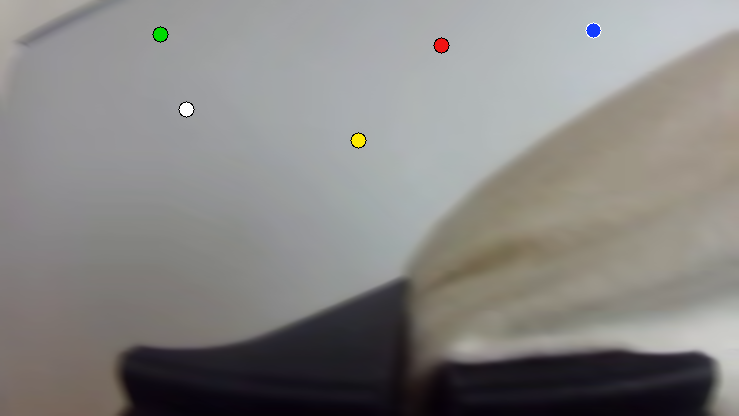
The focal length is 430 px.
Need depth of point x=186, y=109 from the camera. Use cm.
67.2 centimeters
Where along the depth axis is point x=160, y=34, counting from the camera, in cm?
72.3 centimeters
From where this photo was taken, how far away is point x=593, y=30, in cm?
65.6 centimeters
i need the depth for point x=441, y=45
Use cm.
66.4 centimeters
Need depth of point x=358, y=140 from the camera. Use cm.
62.9 centimeters
